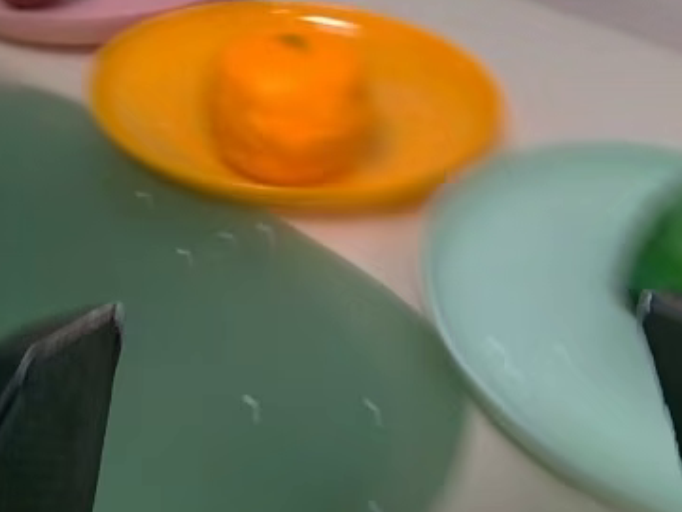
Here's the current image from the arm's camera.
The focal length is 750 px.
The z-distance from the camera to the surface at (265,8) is 17.4 inches.
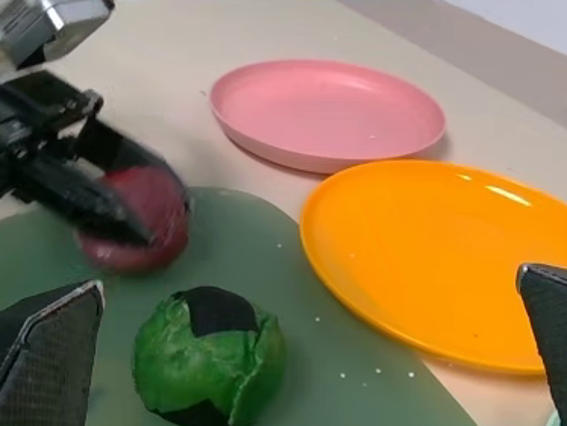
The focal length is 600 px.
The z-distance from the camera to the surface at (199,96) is 21.4 inches.
